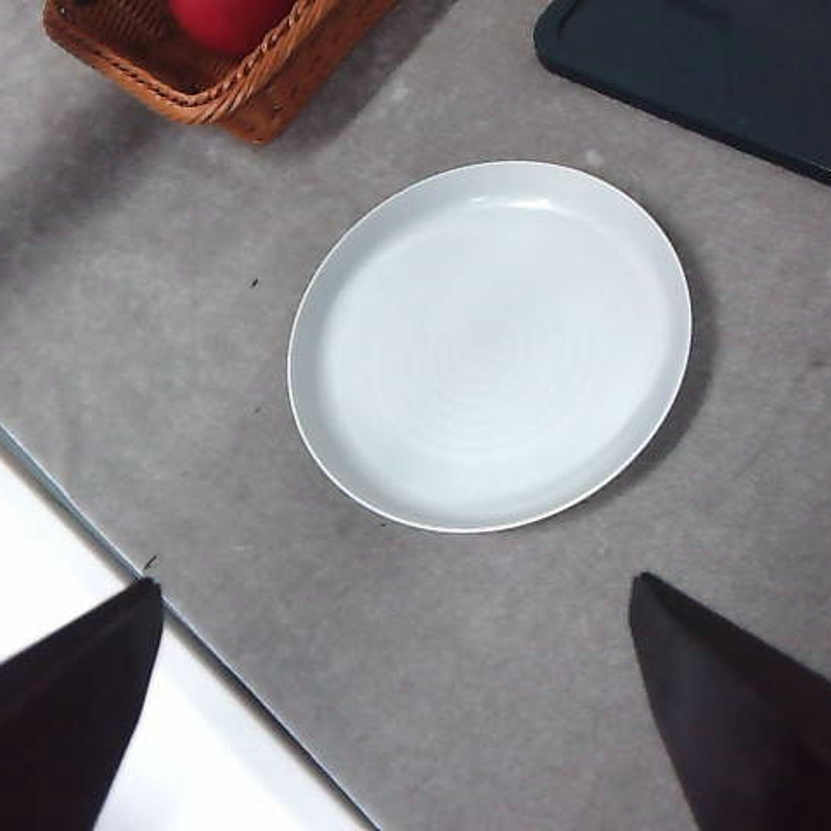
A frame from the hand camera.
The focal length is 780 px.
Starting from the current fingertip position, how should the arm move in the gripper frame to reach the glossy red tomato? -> 9.4cm left, 11.5cm up, 38.9cm forward
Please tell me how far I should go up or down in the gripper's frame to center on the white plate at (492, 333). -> 2.6cm down
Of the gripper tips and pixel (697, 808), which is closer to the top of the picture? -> the gripper tips
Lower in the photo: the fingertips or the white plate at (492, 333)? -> the fingertips
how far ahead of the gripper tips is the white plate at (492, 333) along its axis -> 25.2cm
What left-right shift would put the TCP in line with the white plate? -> 4.5cm right
